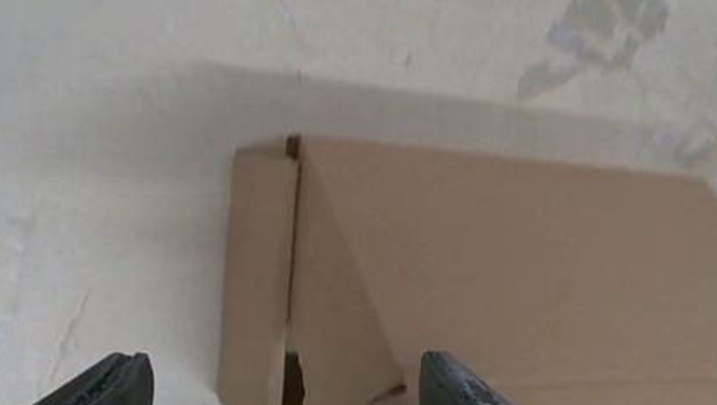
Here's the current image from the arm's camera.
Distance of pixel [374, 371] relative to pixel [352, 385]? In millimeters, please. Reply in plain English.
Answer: Pixel [352, 385] and pixel [374, 371] sit about 11 mm from each other.
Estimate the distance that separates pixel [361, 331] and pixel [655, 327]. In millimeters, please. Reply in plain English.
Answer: The real-world distance between pixel [361, 331] and pixel [655, 327] is approximately 87 mm.
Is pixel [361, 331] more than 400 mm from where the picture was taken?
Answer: No.
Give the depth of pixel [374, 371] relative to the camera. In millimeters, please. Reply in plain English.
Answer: The camera depth at pixel [374, 371] is 174 mm.
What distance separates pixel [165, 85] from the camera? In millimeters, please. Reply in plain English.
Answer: In this image, the depth of pixel [165, 85] is roughly 255 mm.
